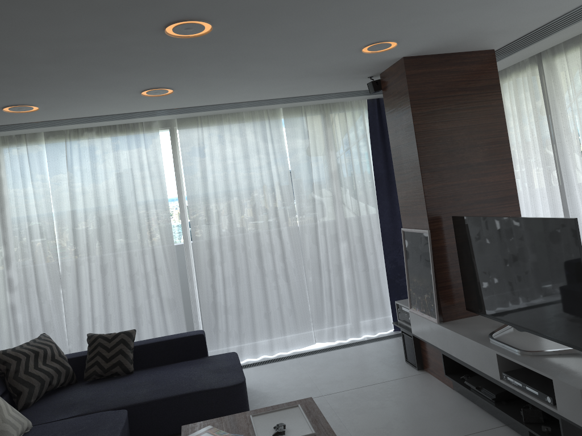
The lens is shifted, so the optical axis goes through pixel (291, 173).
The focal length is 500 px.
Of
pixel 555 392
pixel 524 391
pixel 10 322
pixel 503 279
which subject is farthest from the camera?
pixel 10 322

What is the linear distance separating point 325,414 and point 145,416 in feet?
4.20

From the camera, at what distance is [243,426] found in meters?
2.86

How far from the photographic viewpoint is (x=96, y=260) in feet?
16.4

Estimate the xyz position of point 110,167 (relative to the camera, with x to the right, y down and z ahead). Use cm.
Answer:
(-183, -6, 509)

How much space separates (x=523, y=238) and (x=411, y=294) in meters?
1.43

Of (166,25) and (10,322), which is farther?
(10,322)

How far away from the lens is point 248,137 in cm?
534

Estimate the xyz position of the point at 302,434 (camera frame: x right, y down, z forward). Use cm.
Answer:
(6, 138, 265)

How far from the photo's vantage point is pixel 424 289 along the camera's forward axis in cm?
396

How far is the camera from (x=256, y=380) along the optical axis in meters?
4.54

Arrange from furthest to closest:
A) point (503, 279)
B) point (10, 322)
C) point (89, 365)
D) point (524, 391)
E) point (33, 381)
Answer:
1. point (10, 322)
2. point (89, 365)
3. point (33, 381)
4. point (503, 279)
5. point (524, 391)

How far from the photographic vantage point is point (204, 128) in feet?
17.2

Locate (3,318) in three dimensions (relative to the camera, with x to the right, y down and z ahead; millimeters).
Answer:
(-2742, 1388, 4782)

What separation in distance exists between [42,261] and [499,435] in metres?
4.19

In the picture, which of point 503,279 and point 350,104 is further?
point 350,104

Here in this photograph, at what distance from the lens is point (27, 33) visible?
242 cm

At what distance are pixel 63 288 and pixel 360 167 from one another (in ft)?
10.7

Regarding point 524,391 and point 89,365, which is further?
point 89,365

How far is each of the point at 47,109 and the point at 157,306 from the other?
2231mm

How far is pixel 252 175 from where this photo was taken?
17.3 ft

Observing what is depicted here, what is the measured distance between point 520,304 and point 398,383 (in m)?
1.40

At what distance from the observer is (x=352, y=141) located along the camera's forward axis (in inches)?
219
